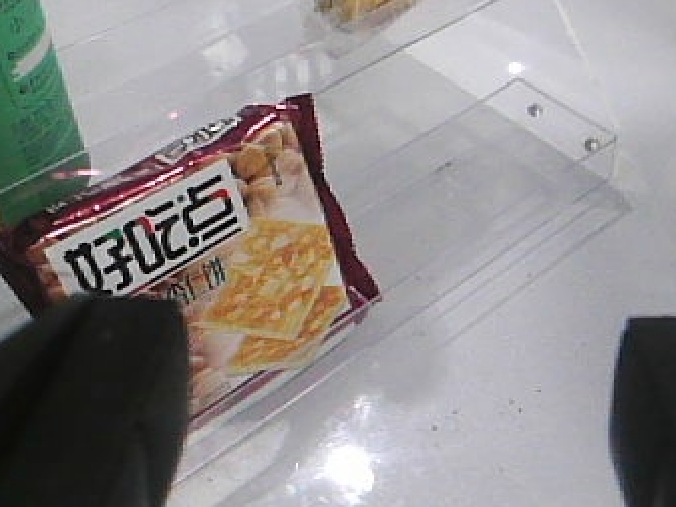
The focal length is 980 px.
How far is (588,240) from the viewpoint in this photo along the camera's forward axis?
0.53 metres

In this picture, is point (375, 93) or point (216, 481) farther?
point (375, 93)

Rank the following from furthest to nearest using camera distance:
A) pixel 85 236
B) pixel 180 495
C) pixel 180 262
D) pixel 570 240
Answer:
1. pixel 570 240
2. pixel 180 495
3. pixel 180 262
4. pixel 85 236

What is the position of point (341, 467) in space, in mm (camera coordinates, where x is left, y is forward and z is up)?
(-2, 450, -94)

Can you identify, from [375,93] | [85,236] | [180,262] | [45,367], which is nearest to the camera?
[45,367]

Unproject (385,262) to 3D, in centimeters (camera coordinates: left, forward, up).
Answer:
(-2.5, 53.2, -0.5)

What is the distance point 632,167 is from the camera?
1.862 feet

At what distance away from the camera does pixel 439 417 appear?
463 millimetres

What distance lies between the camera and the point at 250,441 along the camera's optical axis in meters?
0.46

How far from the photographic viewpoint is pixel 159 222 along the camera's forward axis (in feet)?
1.32

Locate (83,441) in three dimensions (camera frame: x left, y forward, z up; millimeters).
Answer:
(22, 90, -16)

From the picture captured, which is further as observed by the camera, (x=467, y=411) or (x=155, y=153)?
(x=467, y=411)

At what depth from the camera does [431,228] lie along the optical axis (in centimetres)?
54.8

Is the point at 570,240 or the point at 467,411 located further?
the point at 570,240

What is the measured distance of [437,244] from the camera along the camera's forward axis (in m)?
0.54

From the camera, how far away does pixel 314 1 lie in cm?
50.4

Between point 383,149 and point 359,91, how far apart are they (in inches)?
2.46

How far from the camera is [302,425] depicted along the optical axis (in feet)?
1.53

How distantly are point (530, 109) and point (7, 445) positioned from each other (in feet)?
1.78

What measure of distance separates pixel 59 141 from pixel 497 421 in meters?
0.23

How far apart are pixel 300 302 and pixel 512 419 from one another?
0.11 m

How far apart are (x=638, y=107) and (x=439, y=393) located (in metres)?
0.25

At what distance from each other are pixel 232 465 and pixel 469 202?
0.20 meters
